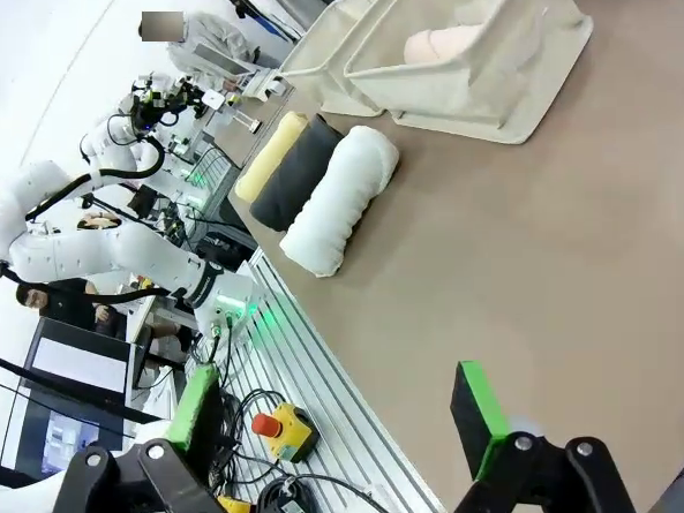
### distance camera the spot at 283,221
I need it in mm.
734 mm.

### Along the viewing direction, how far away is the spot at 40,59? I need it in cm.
303.3 cm.

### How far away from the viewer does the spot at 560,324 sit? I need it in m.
0.310 m.

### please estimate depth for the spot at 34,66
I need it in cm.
302.8 cm.

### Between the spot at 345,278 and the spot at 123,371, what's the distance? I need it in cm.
97.3 cm.

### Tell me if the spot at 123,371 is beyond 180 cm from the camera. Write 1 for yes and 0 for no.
0

